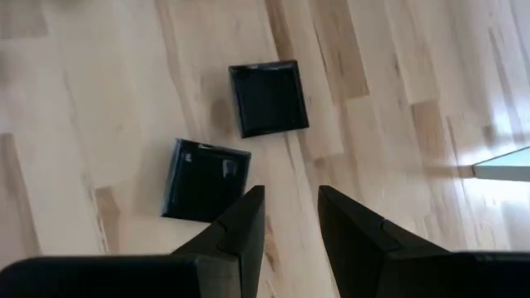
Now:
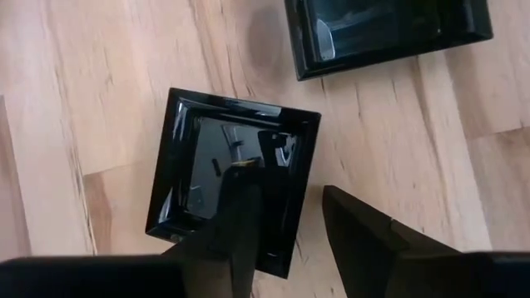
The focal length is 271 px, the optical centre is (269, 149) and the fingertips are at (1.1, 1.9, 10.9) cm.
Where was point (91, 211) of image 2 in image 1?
[101, 213]
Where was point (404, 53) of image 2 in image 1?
[282, 130]
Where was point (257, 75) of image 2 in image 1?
[215, 132]
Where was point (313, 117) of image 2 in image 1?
[248, 154]
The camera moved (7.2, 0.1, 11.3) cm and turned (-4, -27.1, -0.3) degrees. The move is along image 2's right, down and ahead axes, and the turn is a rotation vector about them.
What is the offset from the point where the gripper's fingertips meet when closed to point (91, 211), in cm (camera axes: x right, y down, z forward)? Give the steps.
Same point in image 1: (101, 213)
Lens distortion: small
Without the rotation = (101, 213) rotated by (4, 27.1, 0.3) degrees = (248, 185)
Shift in x = 248 - 91 = 157 px
Pixels from centre = 248 - 269 = -21 px
Depth = (focal length * move right - pixels from centre * move ahead) / shift = (271 * 7.2 - (-21) * 11.3) / 157 = (1951.2 - (-237.3)) / 157 = 2188.5 / 157 = 13.9 cm
Right of the camera: about -9.3 cm
Down from the camera: about 3.3 cm
From the fingertips = (right, down, depth) - fingertips = (-9.3, 3.3, 13.9) - (1.1, 1.9, 10.9) = (-10.4, 1.4, 3.0) cm
Would closing now pinch that exact spot? no
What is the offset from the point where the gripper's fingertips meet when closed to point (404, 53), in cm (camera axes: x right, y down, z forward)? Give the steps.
Same point in image 1: (282, 130)
Lens distortion: small
Without the rotation = (282, 130) rotated by (4, 27.1, 0.3) degrees = (425, 107)
Shift in y = 107 - 53 = 54 px
Pixels from centre = 107 - 149 = -42 px
Depth = (focal length * move down - pixels from centre * move ahead) / shift = (271 * 0.1 - (-42) * 11.3) / 54 = (27.1 - (-474.6)) / 54 = 501.7 / 54 = 9.3 cm
Right of the camera = (x - centre x) * depth / focal length = (404 - 269) * 9.3 / 271 = 4.6 cm
Down from the camera = (y - centre y) * depth / focal length = (53 - 149) * 9.3 / 271 = -3.3 cm
From the fingertips = (right, down, depth) - fingertips = (4.6, -3.3, 9.3) - (1.1, 1.9, 10.9) = (3.5, -5.2, -1.6) cm
Would closing now pinch that exact spot? no
